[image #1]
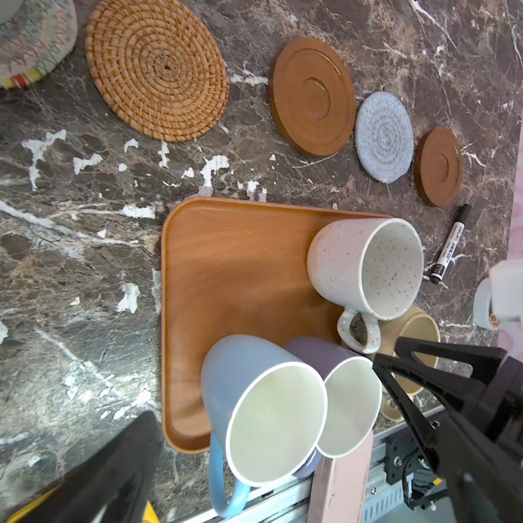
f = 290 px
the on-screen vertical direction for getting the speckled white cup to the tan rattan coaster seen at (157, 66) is up
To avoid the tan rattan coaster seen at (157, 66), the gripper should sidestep right.
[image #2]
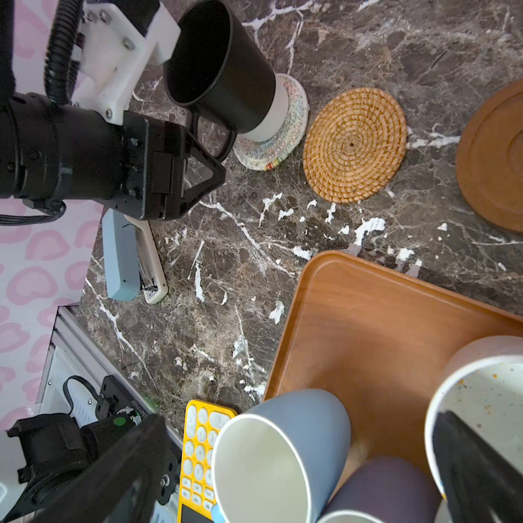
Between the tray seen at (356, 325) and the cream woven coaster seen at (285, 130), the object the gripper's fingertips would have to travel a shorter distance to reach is the tray.
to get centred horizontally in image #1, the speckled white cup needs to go left.
